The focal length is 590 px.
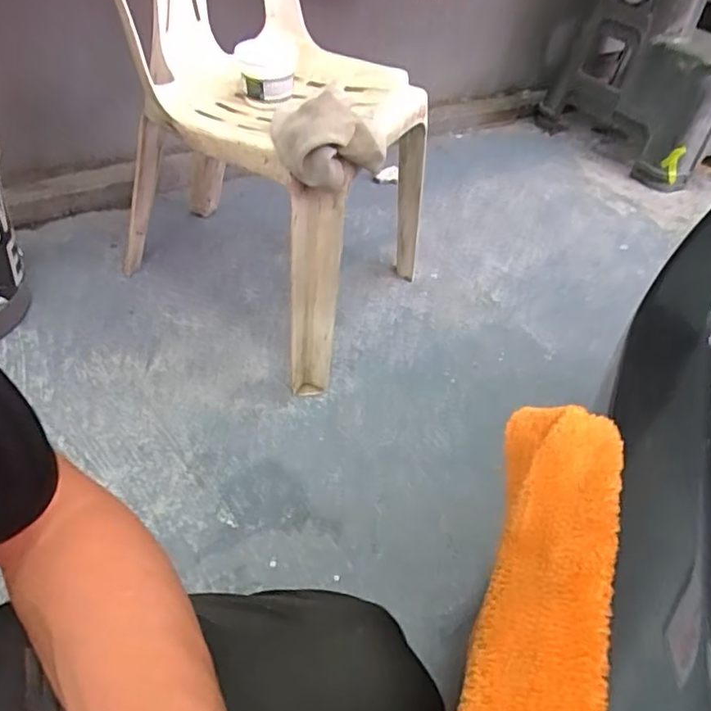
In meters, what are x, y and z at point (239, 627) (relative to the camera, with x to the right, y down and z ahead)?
(-0.075, 0.175, 0.387)

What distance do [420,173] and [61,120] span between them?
876 millimetres

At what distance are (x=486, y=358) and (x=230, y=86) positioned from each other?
2.133 ft

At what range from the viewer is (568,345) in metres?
1.22

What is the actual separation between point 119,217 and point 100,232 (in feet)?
0.21

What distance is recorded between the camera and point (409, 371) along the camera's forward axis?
106.0 cm

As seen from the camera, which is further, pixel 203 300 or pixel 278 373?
pixel 203 300

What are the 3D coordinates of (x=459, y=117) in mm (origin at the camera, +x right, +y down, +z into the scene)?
(302, -696, 1709)

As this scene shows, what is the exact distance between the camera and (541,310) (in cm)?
123.8

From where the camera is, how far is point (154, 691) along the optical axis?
293mm

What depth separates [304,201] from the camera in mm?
775

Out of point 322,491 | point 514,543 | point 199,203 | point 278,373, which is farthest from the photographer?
point 199,203

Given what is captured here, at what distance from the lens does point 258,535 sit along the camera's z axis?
0.82 metres

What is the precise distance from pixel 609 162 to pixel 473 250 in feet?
2.18

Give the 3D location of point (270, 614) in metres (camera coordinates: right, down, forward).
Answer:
(-0.056, 0.170, 0.395)

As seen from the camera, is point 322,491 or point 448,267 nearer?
point 322,491

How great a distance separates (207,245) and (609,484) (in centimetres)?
106.2

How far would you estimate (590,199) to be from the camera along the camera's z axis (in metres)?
1.50

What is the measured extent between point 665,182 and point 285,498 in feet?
4.40

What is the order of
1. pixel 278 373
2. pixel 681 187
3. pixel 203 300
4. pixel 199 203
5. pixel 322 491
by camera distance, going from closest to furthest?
1. pixel 322 491
2. pixel 278 373
3. pixel 203 300
4. pixel 199 203
5. pixel 681 187

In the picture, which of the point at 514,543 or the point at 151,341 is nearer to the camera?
the point at 514,543

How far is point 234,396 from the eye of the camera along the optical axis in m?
0.98

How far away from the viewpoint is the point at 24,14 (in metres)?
1.18
